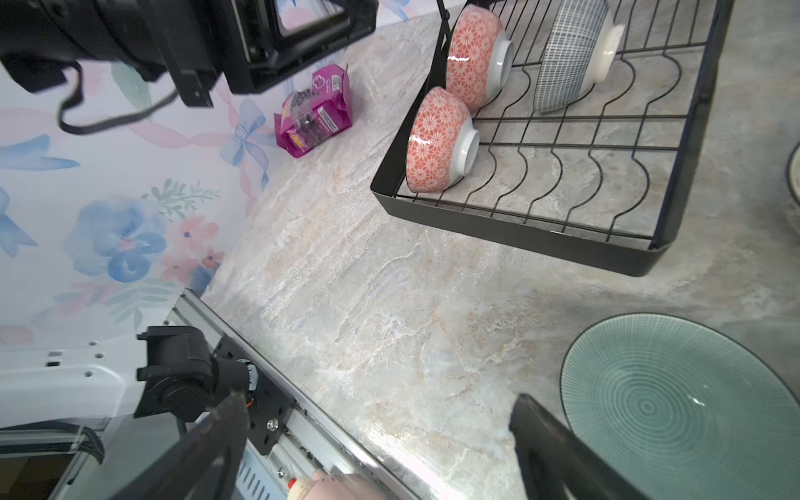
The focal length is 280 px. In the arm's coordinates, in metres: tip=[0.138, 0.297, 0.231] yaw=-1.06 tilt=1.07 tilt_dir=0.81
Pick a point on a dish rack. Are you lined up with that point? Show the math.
Dish rack: at (576, 186)
Going straight down, the gripper lands at: (494, 422)
Gap right in the picture ≈ 0.131 m
Gap up in the picture ≈ 0.219 m
Picture right, in the arm's axes = (cos(yaw), sin(yaw)) = (cos(-1.06), sin(-1.06)) = (0.489, -0.872)
Picture up, in the arm's axes = (-sin(yaw), cos(yaw)) = (0.872, 0.489)
Move = gap right * picture right + gap up * picture up = 0.131 * (0.489, -0.872) + 0.219 * (0.872, 0.489) = (0.255, -0.007) m
Goal = tip + move = (0.138, 0.297) + (0.255, -0.007) = (0.393, 0.290) m
Length of the move = sqrt(0.255^2 + (-0.007)^2) = 0.255 m
Lined up (within 0.02 m)? 0.255 >= 0.02, so no
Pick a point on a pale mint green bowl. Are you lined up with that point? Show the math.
Pale mint green bowl: at (679, 407)
Going straight down, the gripper lands at: (494, 422)
Gap right in the picture ≈ 0.137 m
Gap up in the picture ≈ 0.011 m
Picture right, in the arm's axes = (cos(yaw), sin(yaw)) = (cos(-1.06), sin(-1.06)) = (0.489, -0.872)
Picture up, in the arm's axes = (-sin(yaw), cos(yaw)) = (0.872, 0.489)
Move = gap right * picture right + gap up * picture up = 0.137 * (0.489, -0.872) + 0.011 * (0.872, 0.489) = (0.077, -0.114) m
Goal = tip + move = (0.138, 0.297) + (0.077, -0.114) = (0.215, 0.183) m
Length of the move = sqrt(0.077^2 + (-0.114)^2) = 0.138 m
Lined up (within 0.02 m)? 0.138 >= 0.02, so no
